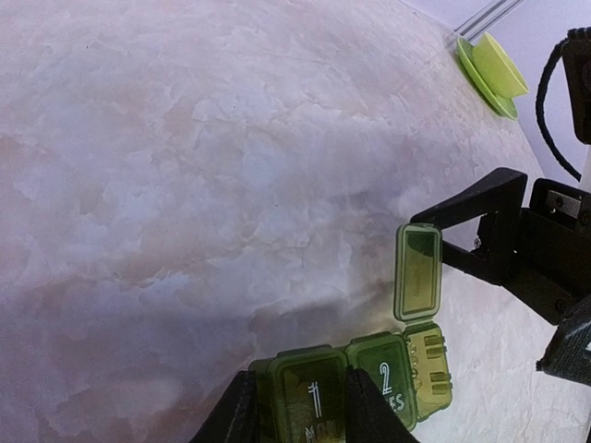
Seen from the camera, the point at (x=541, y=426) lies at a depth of 19.8 cm.
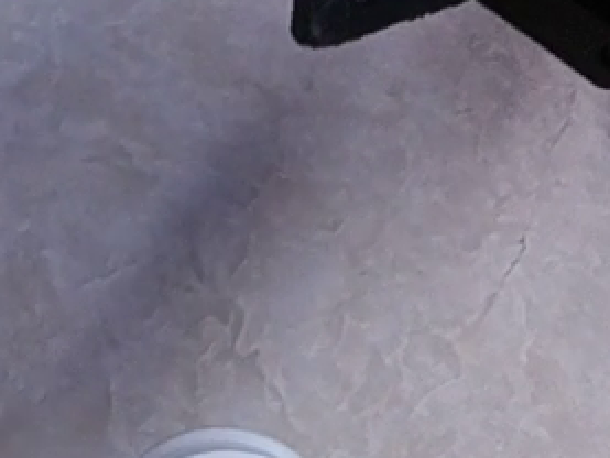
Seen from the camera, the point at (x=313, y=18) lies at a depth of 15.2 cm.
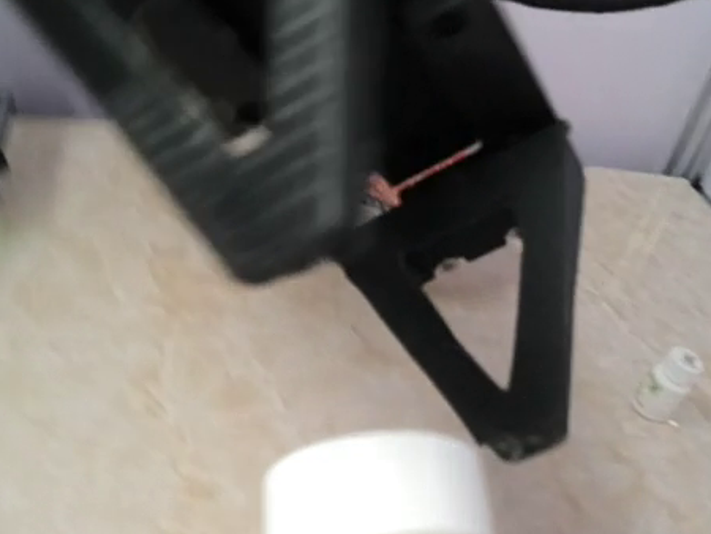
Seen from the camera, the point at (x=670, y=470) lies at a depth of 50.2 cm.
